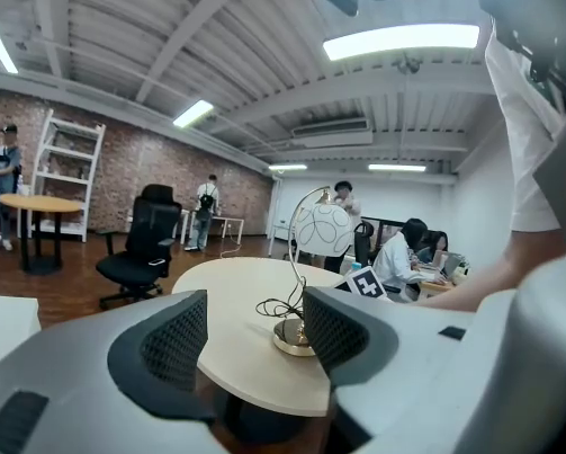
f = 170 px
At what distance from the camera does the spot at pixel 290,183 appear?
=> approximately 6218 millimetres
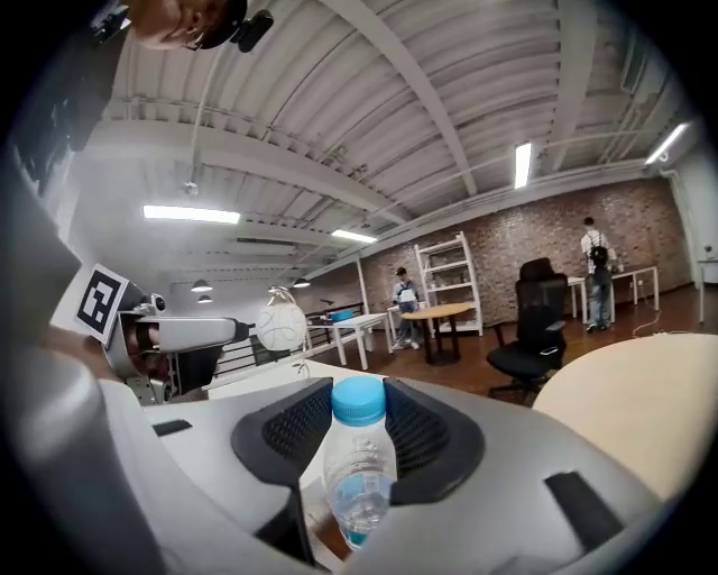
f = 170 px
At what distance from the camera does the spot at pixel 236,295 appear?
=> approximately 5012 millimetres
